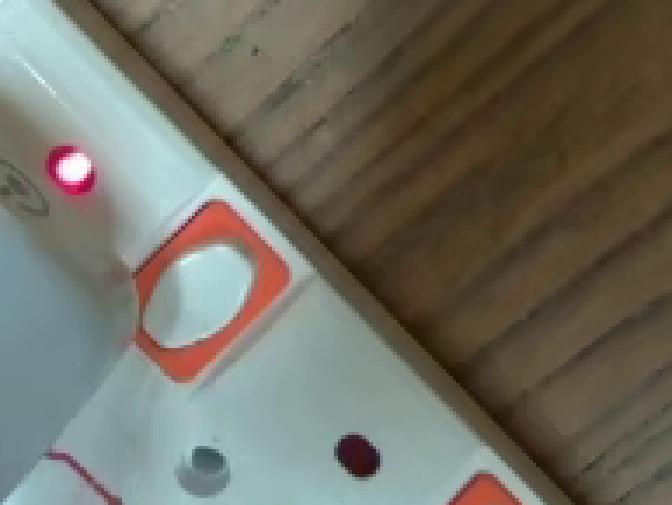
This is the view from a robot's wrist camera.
true distance point <276, 210> to point <228, 245>: 13 mm.
point <81, 363>/point <276, 210> farther from lens: Point <276, 210>.
shallower of point <36, 416> and point <638, 412>: Point <36, 416>.
camera depth of point <228, 245>: 155 mm.
point <527, 496> camera depth: 163 mm.
point <499, 137> z-depth: 171 mm.
